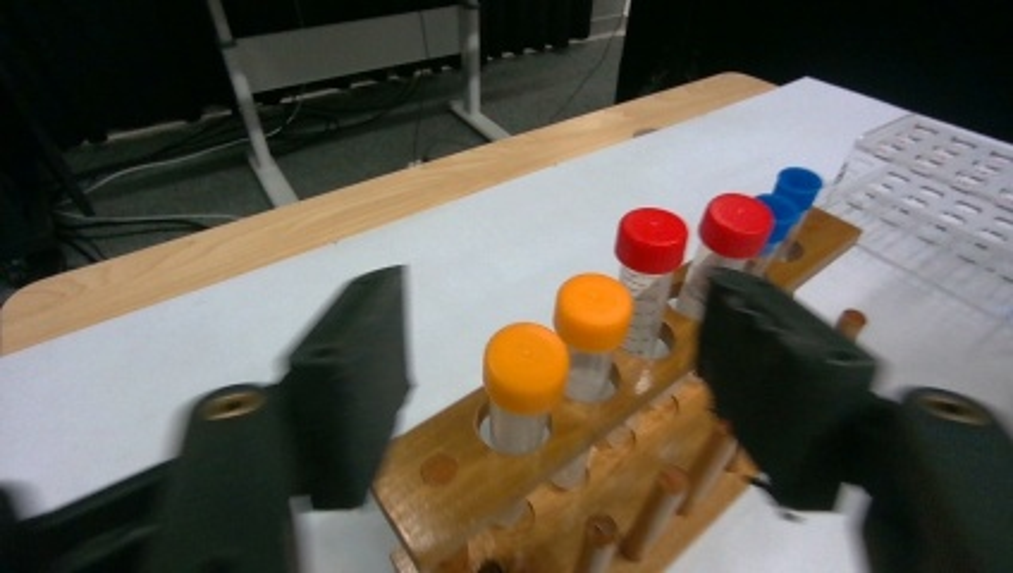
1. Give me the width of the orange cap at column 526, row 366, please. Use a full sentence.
A grasp on the orange cap at column 526, row 366 requires a jaw opening of about 0.8 inches.
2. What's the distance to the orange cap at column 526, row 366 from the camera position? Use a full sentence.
From the lens, the orange cap at column 526, row 366 is about 5.1 inches away.
